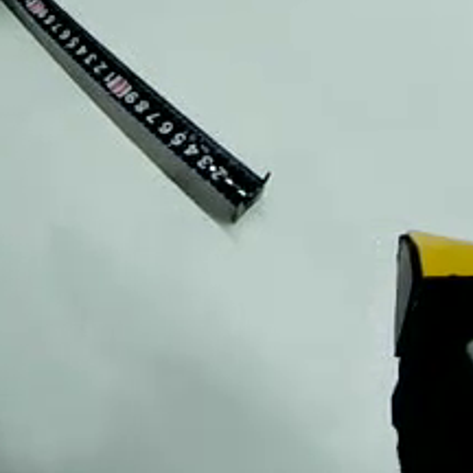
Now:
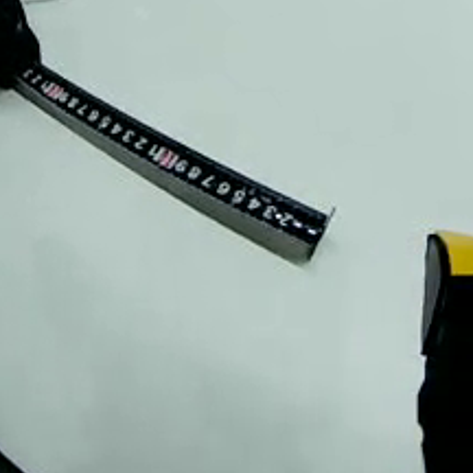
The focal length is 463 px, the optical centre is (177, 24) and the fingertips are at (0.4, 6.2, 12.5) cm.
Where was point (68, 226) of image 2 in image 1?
[12, 136]
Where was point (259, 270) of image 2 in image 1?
[187, 225]
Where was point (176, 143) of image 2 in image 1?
[133, 75]
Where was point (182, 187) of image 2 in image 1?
[126, 118]
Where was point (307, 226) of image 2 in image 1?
[239, 186]
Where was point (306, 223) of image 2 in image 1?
[238, 183]
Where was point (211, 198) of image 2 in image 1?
[151, 135]
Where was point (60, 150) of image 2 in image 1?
[28, 63]
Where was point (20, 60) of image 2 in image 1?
out of view
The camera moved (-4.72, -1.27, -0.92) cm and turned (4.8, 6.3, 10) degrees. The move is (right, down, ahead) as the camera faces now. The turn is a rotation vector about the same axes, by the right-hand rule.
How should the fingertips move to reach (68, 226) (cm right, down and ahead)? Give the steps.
In image 1: (12, 136)
Lens distortion: large, but it mostly cancels out here
With the camera's turn undone = (12, 136) rotated by (-4.8, -6.3, -10) degrees = (-26, 218)
Shift in x = -26 − 68 = -94 px
Pixels from centre = -26 − 177 = -203 px
Depth = (focal length × move right − pixels from centre × move ahead) ÷ shift = (463 × (-4.72) − (-203) × (-0.92)) ÷ (-94) = (-2185.36 − 186.76) ÷ (-94) = -2372.12 ÷ (-94) = 25.2 cm
Right of the camera ≈ -6.5 cm
Down from the camera ≈ 12.1 cm
Offset = (right, down, depth) − fingertips = (-6.5, 12.1, 25.2) − (0.4, 6.2, 12.5) = (-6.9, 5.9, 12.7) cm
Between the fingers? no
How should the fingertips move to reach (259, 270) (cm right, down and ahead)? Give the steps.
In image 1: (187, 225)
Lens distortion: too large to triangulate
Depth ≈ 22.0 cm
Right of the camera ≈ 4.4 cm
Down from the camera ≈ 13.1 cm
Offset = (right, down, depth) − fingertips = (4.4, 13.1, 22.0) − (0.4, 6.2, 12.5) = (4.0, 6.9, 9.5) cm
Between the fingers? no
